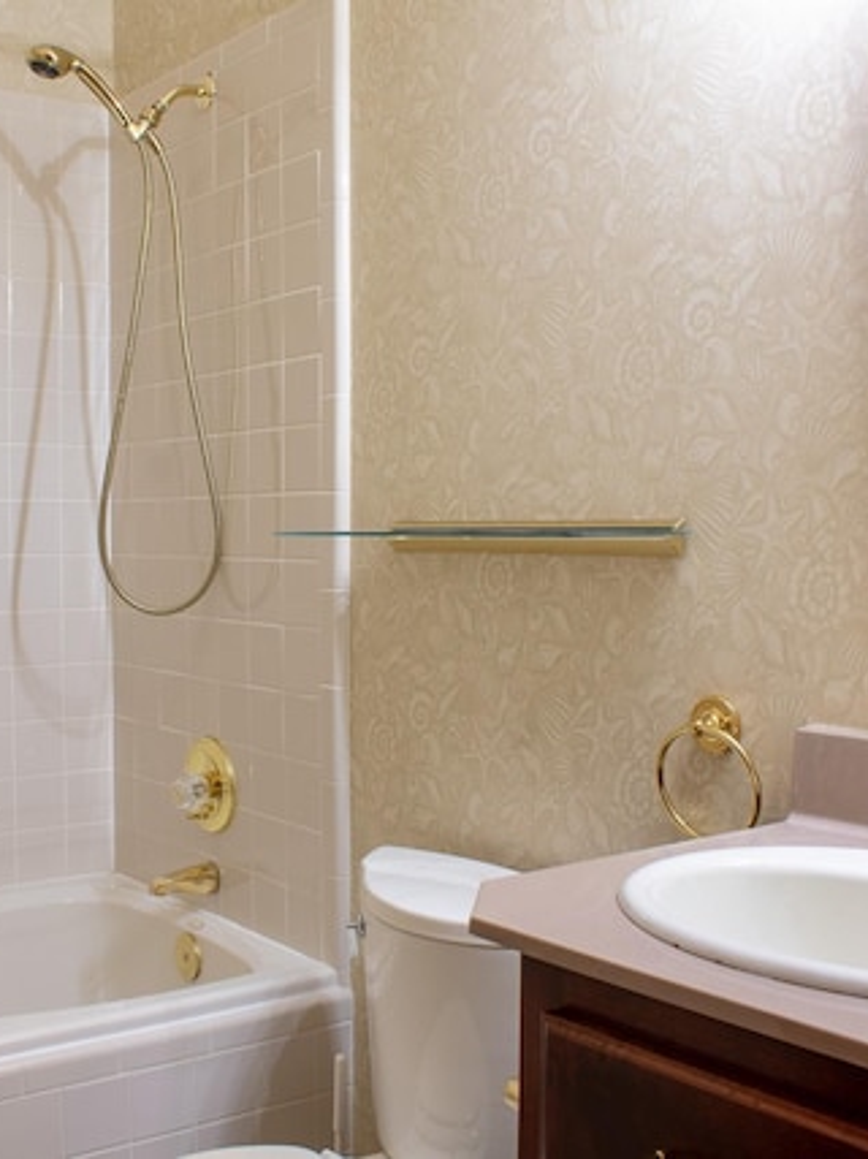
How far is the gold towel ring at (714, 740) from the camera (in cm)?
156.6
